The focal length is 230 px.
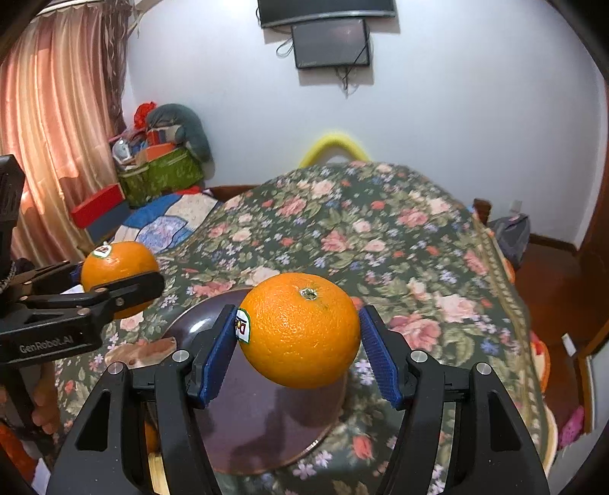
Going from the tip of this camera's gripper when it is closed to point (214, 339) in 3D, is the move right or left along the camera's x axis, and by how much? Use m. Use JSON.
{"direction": "left", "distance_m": 0.033}

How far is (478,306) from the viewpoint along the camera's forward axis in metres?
0.225

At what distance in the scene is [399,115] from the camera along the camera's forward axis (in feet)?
3.396

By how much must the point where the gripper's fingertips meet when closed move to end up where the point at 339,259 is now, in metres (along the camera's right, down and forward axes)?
(0.065, -0.026, 0.235)

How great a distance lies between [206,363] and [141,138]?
6.197 feet

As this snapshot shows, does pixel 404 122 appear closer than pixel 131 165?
Yes

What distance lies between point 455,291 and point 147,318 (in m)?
0.405

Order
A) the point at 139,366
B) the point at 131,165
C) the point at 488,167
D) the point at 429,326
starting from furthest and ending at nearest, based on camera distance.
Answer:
the point at 131,165, the point at 488,167, the point at 429,326, the point at 139,366

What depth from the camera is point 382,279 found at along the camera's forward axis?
11.47 inches

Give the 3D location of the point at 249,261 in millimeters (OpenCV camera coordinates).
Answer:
(-81, 14, 392)

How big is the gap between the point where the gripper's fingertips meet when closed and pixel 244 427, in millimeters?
121

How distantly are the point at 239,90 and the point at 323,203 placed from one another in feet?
4.054

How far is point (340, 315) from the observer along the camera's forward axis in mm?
100

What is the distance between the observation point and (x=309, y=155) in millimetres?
1336

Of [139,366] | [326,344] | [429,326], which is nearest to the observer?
[326,344]

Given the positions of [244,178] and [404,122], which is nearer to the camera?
[404,122]

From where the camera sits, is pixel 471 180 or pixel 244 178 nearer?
pixel 471 180

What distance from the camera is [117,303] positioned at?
10.2 centimetres

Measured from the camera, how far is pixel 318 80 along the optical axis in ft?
3.426

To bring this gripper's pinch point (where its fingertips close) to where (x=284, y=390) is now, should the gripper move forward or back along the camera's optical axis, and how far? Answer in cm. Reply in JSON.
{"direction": "forward", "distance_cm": 5.1}

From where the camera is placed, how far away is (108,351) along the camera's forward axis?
0.206 metres

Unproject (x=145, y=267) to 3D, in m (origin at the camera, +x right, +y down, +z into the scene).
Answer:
(-0.104, 0.011, 0.137)

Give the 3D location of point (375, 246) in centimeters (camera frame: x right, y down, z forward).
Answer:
(12.3, -0.9, 36.0)

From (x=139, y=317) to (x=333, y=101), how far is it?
1320 mm

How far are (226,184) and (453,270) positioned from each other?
1.651 meters

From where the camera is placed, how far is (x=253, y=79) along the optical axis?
1126 millimetres

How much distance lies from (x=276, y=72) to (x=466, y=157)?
1.201 metres
